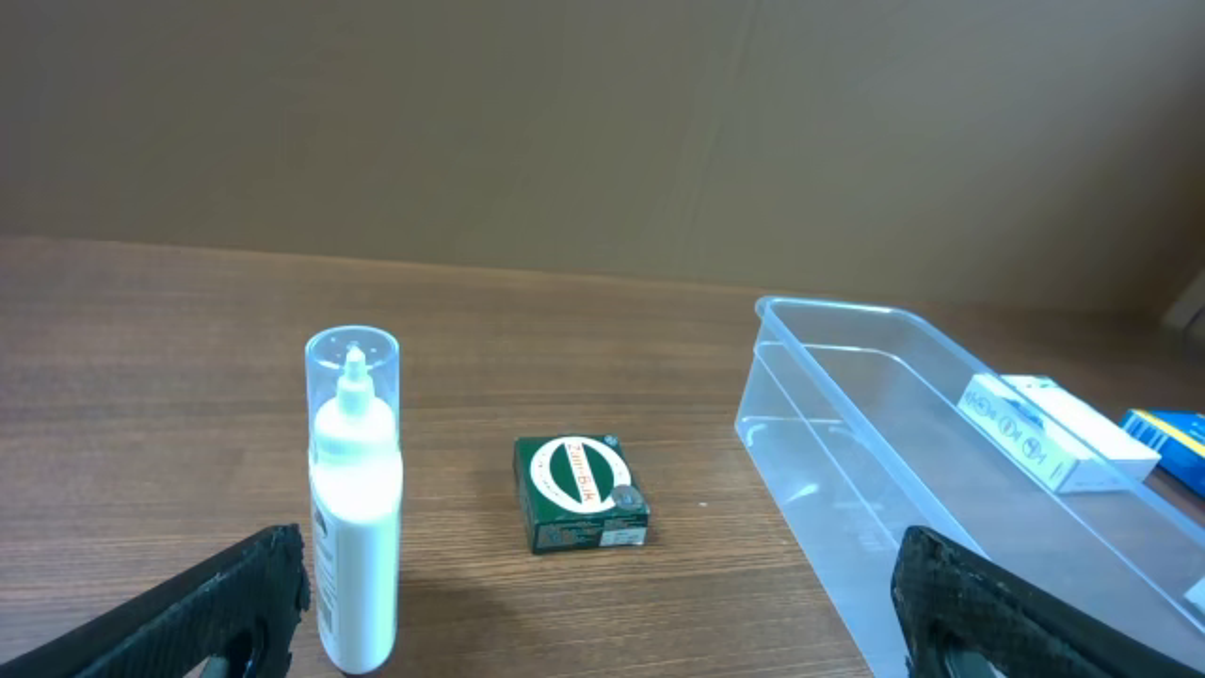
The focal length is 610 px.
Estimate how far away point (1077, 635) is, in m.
0.06
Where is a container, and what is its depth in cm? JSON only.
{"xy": [876, 460], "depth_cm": 28.0}
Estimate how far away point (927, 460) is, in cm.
41.0
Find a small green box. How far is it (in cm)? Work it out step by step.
Pixel: (584, 505)
Endpoints: (518, 496), (637, 487)
Size in the image = sqrt((637 - 518)**2 + (496 - 487)**2) = 119 px
Physical size ~ 6.4 cm
Depth = focal length * physical size / size in the image = 610 * 6.4 / 119 = 32.8 cm
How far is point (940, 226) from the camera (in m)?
0.69
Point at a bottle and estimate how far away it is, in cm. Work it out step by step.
Pixel: (353, 355)
Endpoints: (312, 501), (400, 498)
Size in the image = sqrt((400 - 312)**2 + (501 - 498)**2) = 88 px
Physical size ~ 2.9 cm
Depth = focal length * physical size / size in the image = 610 * 2.9 / 88 = 20.1 cm
